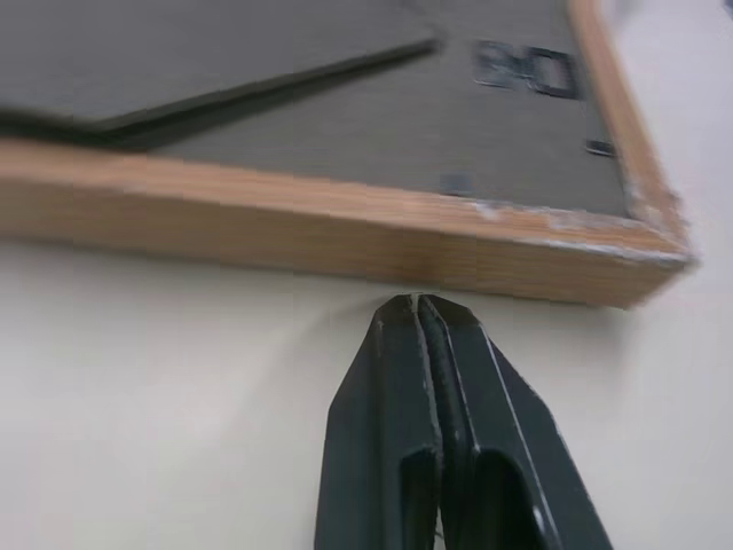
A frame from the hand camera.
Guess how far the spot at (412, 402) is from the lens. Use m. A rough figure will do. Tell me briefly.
0.06 meters from the camera.
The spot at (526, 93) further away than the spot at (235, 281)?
yep
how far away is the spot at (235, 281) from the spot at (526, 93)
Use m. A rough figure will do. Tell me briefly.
roughly 0.09 meters
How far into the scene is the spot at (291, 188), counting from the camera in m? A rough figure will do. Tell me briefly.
Estimated at 0.08 meters.
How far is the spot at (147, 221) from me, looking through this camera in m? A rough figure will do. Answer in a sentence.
I'd estimate 0.09 meters.
